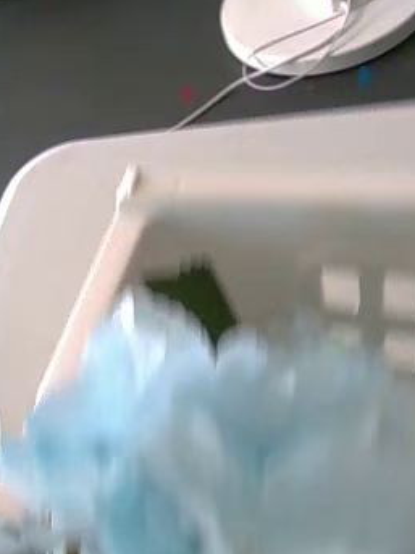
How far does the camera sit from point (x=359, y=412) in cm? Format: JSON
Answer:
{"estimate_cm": 12.8}
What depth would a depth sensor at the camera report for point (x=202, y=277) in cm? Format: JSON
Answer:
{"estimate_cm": 22.6}
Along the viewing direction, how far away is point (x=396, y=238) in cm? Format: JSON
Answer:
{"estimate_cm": 23.5}
